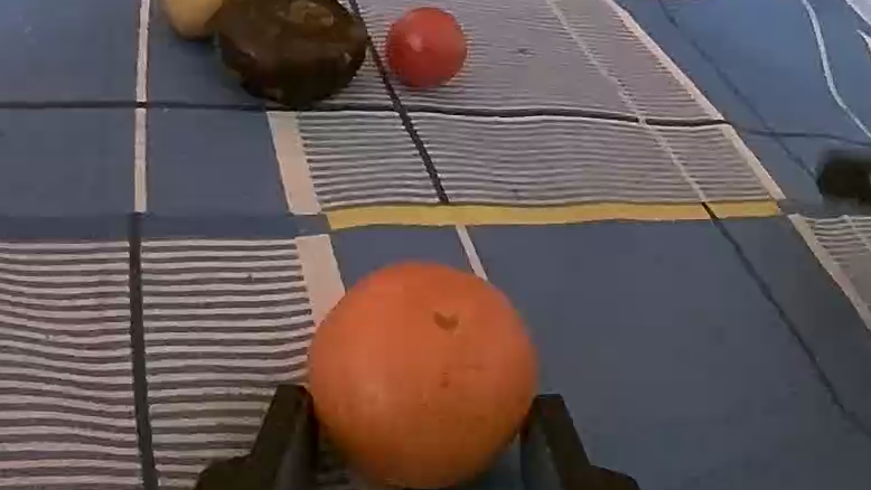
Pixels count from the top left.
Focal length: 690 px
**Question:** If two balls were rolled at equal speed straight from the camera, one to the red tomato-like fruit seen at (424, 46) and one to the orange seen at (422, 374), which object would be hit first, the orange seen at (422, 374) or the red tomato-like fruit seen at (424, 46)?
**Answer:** the orange

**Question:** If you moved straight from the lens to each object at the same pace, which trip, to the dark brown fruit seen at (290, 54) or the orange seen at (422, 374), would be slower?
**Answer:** the dark brown fruit

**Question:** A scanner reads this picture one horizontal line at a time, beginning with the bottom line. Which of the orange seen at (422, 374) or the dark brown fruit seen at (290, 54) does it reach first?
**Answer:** the orange

